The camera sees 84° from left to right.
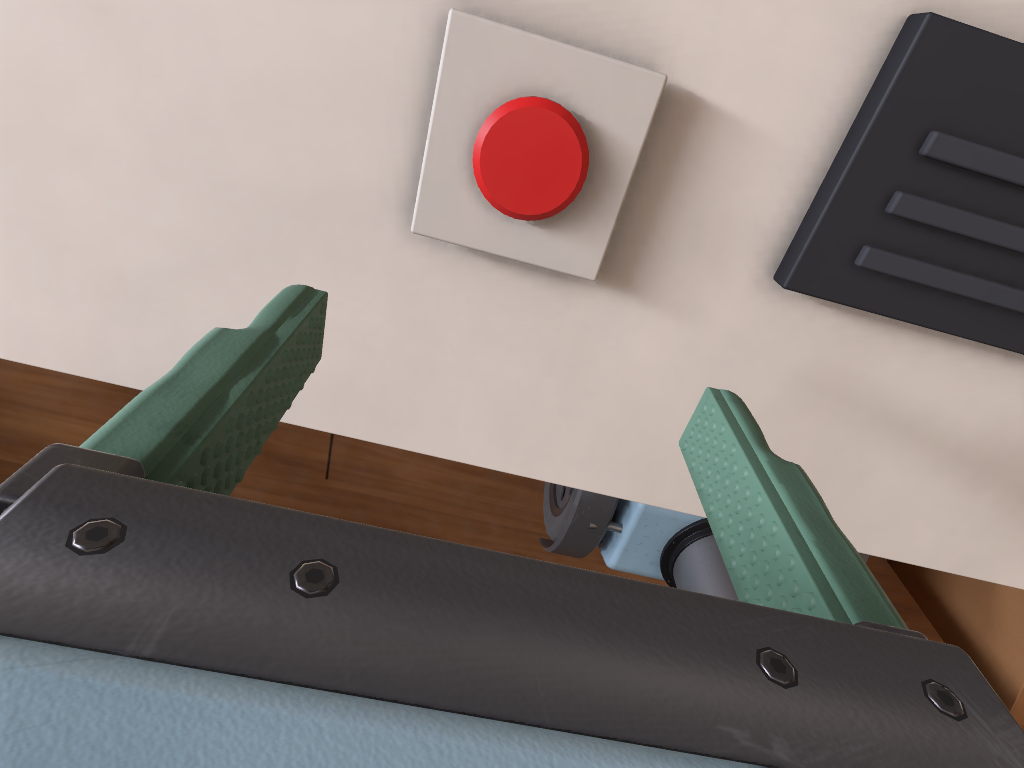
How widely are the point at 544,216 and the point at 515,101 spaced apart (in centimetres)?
5.7

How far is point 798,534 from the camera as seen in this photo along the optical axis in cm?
10.7

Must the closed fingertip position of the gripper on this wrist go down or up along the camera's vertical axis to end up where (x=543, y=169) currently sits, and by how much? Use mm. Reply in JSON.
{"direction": "up", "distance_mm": 106}

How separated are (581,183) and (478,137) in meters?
0.057

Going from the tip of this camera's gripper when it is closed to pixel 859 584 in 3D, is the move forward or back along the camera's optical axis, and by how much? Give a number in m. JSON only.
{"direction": "back", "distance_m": 0.055}

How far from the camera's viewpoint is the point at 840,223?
0.311 m

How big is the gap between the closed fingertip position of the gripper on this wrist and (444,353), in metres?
0.230

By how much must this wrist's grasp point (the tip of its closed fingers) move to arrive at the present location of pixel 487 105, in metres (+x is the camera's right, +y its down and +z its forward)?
(-0.013, -0.137, 0.134)

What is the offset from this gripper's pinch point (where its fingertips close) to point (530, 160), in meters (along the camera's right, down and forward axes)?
(0.009, -0.110, 0.136)

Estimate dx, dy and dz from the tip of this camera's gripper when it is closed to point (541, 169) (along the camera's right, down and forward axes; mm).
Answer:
(14, -106, 138)

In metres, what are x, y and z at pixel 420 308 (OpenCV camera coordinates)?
(-0.058, -0.048, 0.362)

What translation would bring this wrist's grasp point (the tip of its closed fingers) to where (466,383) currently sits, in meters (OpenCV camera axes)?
(-0.032, 0.003, 0.236)

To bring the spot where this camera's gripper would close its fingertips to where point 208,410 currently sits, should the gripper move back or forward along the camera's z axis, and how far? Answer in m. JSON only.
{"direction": "back", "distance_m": 0.059}

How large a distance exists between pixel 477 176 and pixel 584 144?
0.186ft

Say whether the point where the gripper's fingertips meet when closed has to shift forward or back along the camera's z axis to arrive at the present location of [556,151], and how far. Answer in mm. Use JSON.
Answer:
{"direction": "forward", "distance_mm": 134}

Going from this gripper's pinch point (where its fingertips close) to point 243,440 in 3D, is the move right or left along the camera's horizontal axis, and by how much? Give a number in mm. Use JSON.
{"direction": "left", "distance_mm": 49}

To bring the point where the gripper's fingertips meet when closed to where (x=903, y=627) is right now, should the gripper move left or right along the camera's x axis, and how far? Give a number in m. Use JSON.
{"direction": "right", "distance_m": 0.062}

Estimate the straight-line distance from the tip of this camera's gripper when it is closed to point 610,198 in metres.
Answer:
0.190

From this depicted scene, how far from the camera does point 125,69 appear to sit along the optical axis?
29.9cm

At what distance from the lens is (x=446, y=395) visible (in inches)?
15.50
